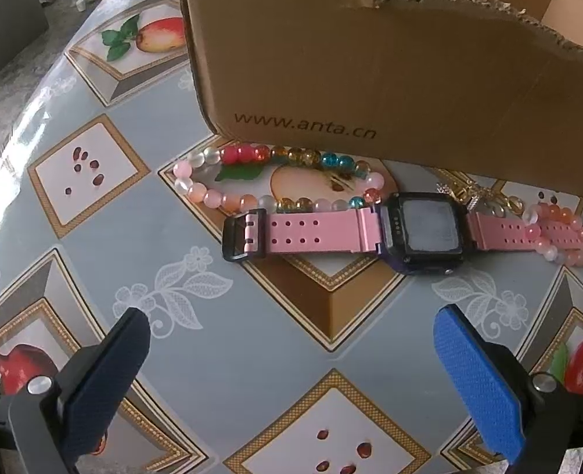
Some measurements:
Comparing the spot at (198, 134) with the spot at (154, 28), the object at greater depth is the spot at (154, 28).
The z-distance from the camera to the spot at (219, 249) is 17.3 cm.
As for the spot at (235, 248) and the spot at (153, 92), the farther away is the spot at (153, 92).
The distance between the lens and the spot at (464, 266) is 17.2 cm.
